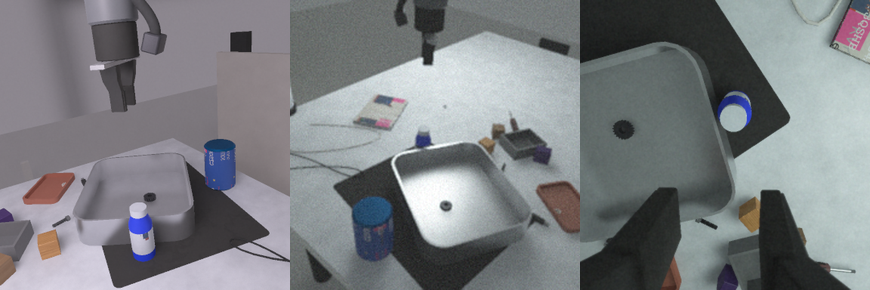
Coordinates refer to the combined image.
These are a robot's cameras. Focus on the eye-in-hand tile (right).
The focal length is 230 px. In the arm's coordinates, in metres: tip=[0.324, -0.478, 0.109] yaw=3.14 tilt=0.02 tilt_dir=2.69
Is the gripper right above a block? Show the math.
Block: at (750, 214)
Going straight down, the gripper lands at: (736, 116)
Gap right in the image ≈ 0.021 m
Gap up in the image ≈ -0.176 m
Image right, in the arm's axes = (cos(yaw), sin(yaw)) = (cos(3.14), sin(3.14)) = (-1.000, 0.002)
Image up, in the arm's axes = (-sin(yaw), cos(yaw)) = (-0.002, -1.000)
Move = gap right × image right + gap up × image up = 0.021 × (-1.000, 0.002) + (-0.176) × (-0.002, -1.000) = (-0.021, 0.176) m
Goal = tip + move = (0.324, -0.478) + (-0.021, 0.176) = (0.303, -0.302) m
Distance to move = √((-0.021)² + 0.176²) = 0.177 m
Lined up (within 0.02 m)? 0.177 ≥ 0.02, so no
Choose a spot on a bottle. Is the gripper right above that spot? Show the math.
Bottle: at (734, 111)
Going straight down, the gripper lands at: (736, 116)
Gap right in the image ≈ -0.002 m
Gap up in the image ≈ 0.006 m
Image right, in the arm's axes = (cos(yaw), sin(yaw)) = (cos(3.14), sin(3.14)) = (-1.000, 0.002)
Image up, in the arm's axes = (-sin(yaw), cos(yaw)) = (-0.002, -1.000)
Move = gap right × image right + gap up × image up = -0.002 × (-1.000, 0.002) + 0.006 × (-0.002, -1.000) = (0.002, -0.006) m
Goal = tip + move = (0.324, -0.478) + (0.002, -0.006) = (0.326, -0.484) m
Distance to move = √(0.002² + (-0.006)²) = 0.006 m
Lined up (within 0.02 m)? 0.006 < 0.02, so yes
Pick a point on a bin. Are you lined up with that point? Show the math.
Bin: at (605, 165)
Going straight down, the gripper lands at: (736, 116)
Gap right in the image ≈ -0.220 m
Gap up in the image ≈ -0.105 m
Image right, in the arm's axes = (cos(yaw), sin(yaw)) = (cos(3.14), sin(3.14)) = (-1.000, 0.002)
Image up, in the arm's axes = (-sin(yaw), cos(yaw)) = (-0.002, -1.000)
Move = gap right × image right + gap up × image up = -0.220 × (-1.000, 0.002) + (-0.105) × (-0.002, -1.000) = (0.220, 0.105) m
Goal = tip + move = (0.324, -0.478) + (0.220, 0.105) = (0.544, -0.373) m
Distance to move = √(0.220² + 0.105²) = 0.244 m
Lined up (within 0.02 m)? 0.244 ≥ 0.02, so no
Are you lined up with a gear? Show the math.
Gear: at (626, 127)
Going straight down, the gripper lands at: (736, 116)
Gap right in the image ≈ -0.171 m
Gap up in the image ≈ -0.036 m
Image right, in the arm's axes = (cos(yaw), sin(yaw)) = (cos(3.14), sin(3.14)) = (-1.000, 0.002)
Image up, in the arm's axes = (-sin(yaw), cos(yaw)) = (-0.002, -1.000)
Move = gap right × image right + gap up × image up = -0.171 × (-1.000, 0.002) + (-0.036) × (-0.002, -1.000) = (0.171, 0.036) m
Goal = tip + move = (0.324, -0.478) + (0.171, 0.036) = (0.495, -0.442) m
Distance to move = √(0.171² + 0.036²) = 0.175 m
Lined up (within 0.02 m)? 0.175 ≥ 0.02, so no
